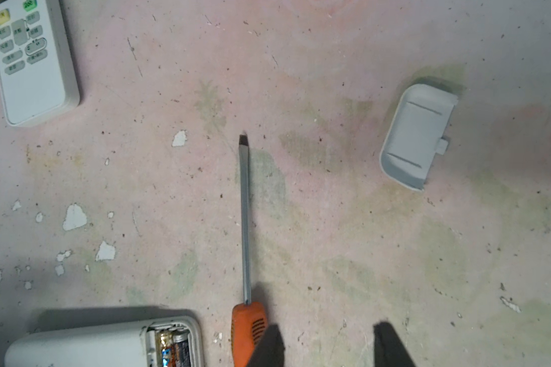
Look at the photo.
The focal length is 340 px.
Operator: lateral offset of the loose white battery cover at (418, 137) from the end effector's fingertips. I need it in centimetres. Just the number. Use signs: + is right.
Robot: 6
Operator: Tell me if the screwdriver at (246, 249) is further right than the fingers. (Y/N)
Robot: N
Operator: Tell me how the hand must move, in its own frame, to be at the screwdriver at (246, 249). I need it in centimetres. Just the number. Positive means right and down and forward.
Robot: -5, 6, 10
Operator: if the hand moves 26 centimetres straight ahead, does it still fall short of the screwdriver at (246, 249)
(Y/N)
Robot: N
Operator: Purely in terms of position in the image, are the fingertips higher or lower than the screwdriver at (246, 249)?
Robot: lower
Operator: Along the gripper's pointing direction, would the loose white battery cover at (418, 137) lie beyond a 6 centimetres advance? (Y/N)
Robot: Y
